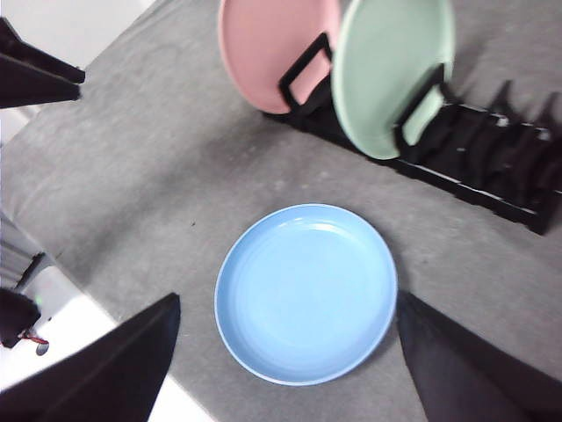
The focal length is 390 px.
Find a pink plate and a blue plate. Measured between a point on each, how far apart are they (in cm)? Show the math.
Pink plate: at (264, 34), depth ~ 51.3 cm
Blue plate: at (307, 286), depth ~ 43.8 cm
Gap across the image ~ 31.5 cm
Depth gap = 51.3 - 43.8 = 7.5 cm
Total distance = sqrt(gap across the image**2 + depth gap**2) = sqrt(31.5**2 + 7.5**2) = 32.4 cm
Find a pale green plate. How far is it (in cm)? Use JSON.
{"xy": [392, 41], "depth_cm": 42.7}
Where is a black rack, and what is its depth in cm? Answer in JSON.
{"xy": [496, 160], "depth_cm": 43.2}
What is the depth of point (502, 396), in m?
0.071
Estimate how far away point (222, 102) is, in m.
0.645
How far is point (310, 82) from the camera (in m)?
0.560
